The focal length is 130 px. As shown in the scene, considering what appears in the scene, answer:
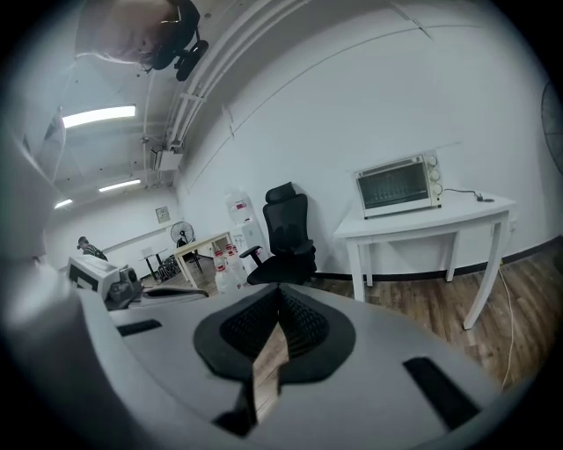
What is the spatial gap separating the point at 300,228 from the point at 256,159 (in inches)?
38.35

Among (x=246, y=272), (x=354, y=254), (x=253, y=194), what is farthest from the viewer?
(x=246, y=272)

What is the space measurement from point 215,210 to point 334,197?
2240mm

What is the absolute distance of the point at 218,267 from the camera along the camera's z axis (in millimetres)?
1319

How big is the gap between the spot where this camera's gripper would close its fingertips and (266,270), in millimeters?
1078

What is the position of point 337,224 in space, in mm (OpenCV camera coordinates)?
(505, 54, 1145)

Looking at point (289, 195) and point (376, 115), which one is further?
point (289, 195)

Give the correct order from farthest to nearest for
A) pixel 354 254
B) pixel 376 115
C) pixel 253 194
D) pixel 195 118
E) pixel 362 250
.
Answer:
pixel 195 118 > pixel 253 194 > pixel 362 250 > pixel 376 115 > pixel 354 254

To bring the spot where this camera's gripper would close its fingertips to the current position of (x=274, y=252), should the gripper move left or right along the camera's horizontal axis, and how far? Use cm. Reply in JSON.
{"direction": "left", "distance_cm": 6.5}

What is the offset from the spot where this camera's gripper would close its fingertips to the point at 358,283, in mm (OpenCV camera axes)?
(407, 286, 486)

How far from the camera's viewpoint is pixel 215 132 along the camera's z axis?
184.3 centimetres

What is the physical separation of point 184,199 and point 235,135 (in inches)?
127.21

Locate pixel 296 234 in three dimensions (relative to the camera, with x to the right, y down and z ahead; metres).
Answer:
(0.141, 0.145, 1.211)

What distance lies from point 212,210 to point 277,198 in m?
1.80

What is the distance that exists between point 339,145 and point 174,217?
534.6 centimetres

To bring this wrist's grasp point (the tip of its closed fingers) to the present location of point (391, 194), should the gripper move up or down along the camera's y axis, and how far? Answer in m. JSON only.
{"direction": "up", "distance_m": 0.164}

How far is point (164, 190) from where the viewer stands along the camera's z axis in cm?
384.9

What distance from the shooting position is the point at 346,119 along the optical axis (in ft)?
2.74

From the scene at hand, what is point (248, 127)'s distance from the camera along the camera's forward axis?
142.1 cm

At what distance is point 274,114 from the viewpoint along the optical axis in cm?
117.4

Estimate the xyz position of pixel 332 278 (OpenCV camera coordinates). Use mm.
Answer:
(558, 650, 1316)

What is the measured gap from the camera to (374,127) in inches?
29.12

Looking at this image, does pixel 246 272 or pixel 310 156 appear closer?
pixel 310 156

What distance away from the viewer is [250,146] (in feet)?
4.87

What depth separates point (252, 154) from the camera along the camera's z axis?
1.50m

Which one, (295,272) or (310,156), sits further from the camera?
(310,156)

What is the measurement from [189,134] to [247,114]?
2241 mm
